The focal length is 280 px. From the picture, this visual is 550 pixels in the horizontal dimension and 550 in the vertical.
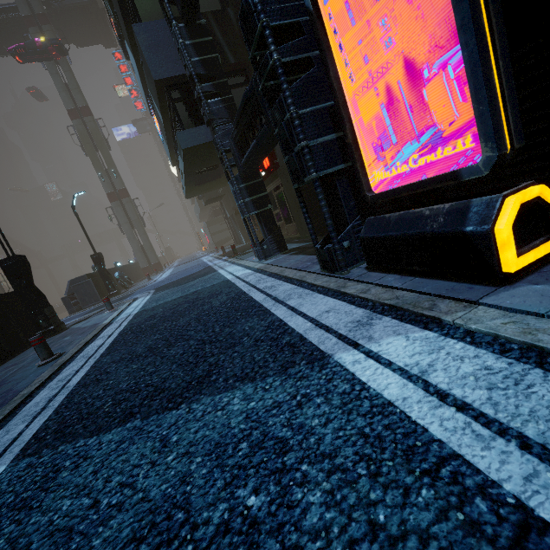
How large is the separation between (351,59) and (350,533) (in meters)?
6.46

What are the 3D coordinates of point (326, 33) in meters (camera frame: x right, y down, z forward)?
(0.58, -2.75, 3.16)

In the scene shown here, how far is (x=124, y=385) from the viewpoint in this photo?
316 cm

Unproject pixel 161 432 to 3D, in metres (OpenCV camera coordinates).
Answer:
(-0.83, 1.15, 2.03)

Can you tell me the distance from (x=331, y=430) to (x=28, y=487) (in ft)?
7.31

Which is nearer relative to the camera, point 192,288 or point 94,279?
point 192,288

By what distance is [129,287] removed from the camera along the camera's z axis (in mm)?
22086

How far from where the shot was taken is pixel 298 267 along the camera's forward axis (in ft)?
18.8

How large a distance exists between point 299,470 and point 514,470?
2.80ft

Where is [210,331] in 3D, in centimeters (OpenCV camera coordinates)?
(-92, 80, 391)

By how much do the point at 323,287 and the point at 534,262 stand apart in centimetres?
224

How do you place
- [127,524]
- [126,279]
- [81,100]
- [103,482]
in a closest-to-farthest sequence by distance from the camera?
[127,524], [103,482], [126,279], [81,100]

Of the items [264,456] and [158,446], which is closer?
[264,456]

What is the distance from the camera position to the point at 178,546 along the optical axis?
1194 mm

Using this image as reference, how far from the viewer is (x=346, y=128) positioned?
336 cm

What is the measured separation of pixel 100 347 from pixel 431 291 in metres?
5.75

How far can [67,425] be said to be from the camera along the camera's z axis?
2.68 m

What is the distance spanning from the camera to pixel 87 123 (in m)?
29.7

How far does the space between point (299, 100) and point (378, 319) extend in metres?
3.01

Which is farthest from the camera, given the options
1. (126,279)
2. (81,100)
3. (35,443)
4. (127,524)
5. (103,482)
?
(81,100)

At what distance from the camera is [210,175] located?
1445 centimetres

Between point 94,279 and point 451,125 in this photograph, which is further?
point 94,279

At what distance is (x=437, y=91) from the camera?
4013mm
